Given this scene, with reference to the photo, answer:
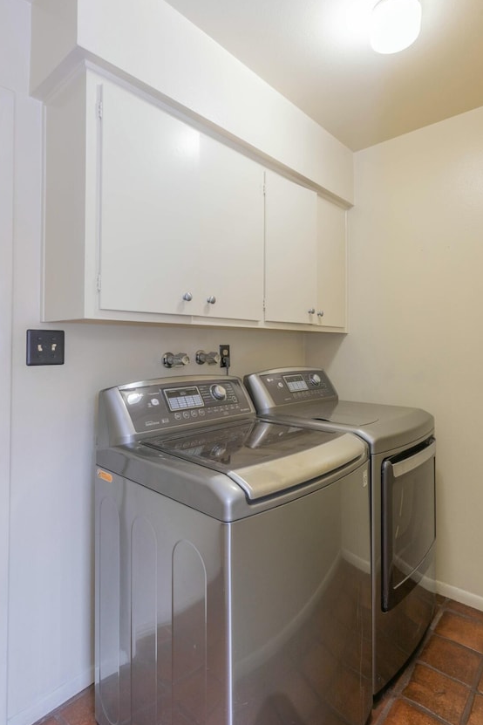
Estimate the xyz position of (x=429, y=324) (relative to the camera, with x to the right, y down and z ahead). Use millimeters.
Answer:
(1002, -198, 2149)

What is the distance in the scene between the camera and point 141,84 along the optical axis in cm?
127

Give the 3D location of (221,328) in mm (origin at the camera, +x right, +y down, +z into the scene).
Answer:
(-98, -157, 1838)

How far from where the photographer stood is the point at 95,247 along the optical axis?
118cm

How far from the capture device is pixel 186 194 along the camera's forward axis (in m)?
1.43

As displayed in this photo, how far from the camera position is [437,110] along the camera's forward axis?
202 cm

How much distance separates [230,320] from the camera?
5.35ft

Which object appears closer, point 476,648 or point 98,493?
point 98,493

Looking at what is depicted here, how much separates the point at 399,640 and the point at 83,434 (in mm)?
1453

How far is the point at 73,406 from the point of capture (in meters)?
1.42

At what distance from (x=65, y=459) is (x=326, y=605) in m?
0.99

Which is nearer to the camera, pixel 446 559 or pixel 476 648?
pixel 476 648

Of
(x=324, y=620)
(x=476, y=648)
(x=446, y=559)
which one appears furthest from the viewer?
(x=446, y=559)

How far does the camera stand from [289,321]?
6.35 ft

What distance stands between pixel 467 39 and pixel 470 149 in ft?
1.85

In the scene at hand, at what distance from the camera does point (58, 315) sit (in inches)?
50.1

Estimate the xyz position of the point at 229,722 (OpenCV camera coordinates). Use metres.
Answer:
(-0.03, 0.79, 0.85)

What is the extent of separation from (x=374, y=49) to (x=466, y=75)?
575mm

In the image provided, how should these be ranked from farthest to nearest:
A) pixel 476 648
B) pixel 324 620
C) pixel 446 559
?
1. pixel 446 559
2. pixel 476 648
3. pixel 324 620

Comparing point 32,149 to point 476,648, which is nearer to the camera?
point 32,149

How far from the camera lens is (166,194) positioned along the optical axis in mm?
1360

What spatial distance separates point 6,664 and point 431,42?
2.69 metres

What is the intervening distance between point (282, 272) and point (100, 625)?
5.23 feet
